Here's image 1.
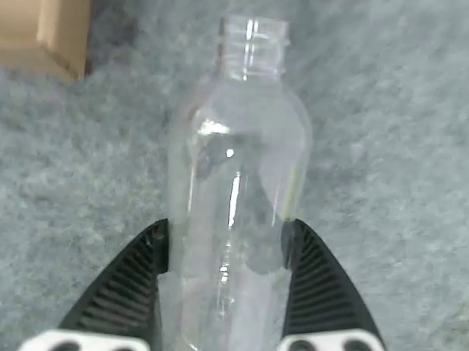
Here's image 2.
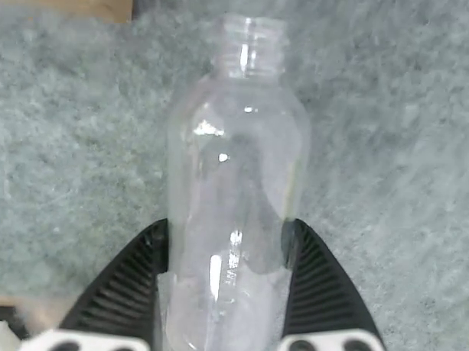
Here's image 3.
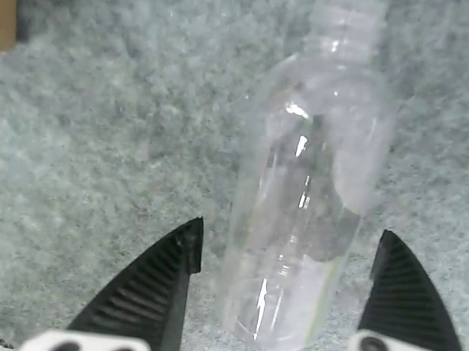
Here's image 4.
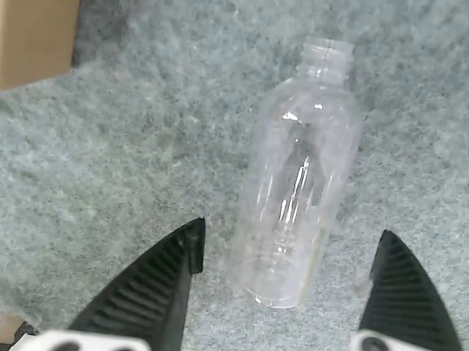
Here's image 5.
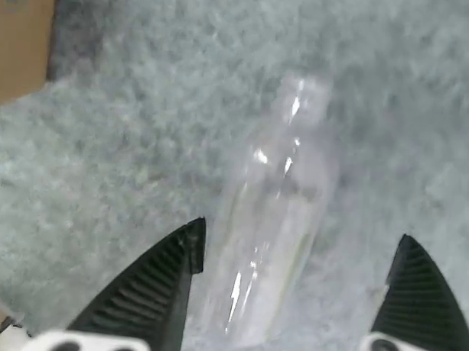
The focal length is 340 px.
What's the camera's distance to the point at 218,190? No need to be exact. 165 mm
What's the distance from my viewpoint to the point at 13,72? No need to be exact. 124 mm
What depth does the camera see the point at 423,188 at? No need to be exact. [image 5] 156 mm
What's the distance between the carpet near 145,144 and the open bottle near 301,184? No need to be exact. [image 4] 80 mm
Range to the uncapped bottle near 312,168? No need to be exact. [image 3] 131 mm
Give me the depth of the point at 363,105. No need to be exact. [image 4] 159 mm
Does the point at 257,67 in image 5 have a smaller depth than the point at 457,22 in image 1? yes
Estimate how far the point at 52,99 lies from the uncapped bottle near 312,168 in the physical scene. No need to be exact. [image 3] 100 mm
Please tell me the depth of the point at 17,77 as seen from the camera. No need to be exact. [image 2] 159 mm
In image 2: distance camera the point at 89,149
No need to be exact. 171 mm
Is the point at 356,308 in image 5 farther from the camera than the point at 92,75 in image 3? yes
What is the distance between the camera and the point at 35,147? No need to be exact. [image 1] 154 mm
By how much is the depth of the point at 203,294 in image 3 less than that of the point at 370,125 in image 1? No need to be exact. 25 mm
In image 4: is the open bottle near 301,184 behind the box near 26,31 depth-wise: yes
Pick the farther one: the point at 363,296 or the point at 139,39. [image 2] the point at 363,296
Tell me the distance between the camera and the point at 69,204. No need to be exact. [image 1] 159 mm
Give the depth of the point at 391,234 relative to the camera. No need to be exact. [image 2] 196 mm
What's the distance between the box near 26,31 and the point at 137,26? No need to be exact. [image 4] 46 mm
